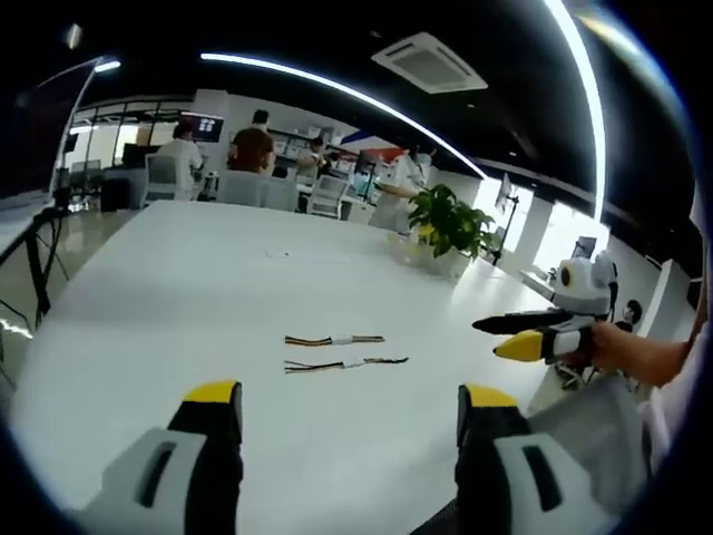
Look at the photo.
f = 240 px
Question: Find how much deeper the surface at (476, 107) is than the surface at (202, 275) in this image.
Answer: Something like 2.3 m.

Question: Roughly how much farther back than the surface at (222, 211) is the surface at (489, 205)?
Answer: I'd say 4.2 m.

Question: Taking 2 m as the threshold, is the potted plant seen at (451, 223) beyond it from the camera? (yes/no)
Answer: no

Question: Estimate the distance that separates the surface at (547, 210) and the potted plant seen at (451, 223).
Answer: Straight line: 5.1 m.

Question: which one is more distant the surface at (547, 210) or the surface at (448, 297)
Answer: the surface at (547, 210)

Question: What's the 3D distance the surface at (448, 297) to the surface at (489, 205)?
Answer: My estimate is 5.6 m.

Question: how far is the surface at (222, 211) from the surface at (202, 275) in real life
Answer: Around 0.6 m.

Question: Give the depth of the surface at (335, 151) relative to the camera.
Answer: 5.5 m.

